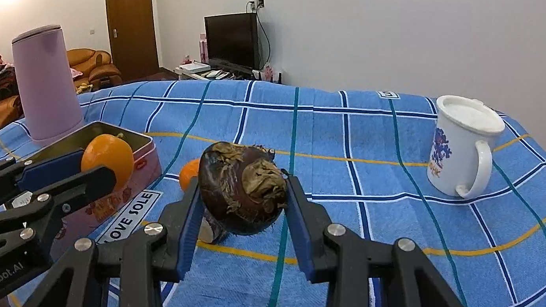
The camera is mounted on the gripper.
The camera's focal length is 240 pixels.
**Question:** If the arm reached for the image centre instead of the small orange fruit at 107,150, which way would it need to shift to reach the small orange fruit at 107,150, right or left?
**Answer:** left

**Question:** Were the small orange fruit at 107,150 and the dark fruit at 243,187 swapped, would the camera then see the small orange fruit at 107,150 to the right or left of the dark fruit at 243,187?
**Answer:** right

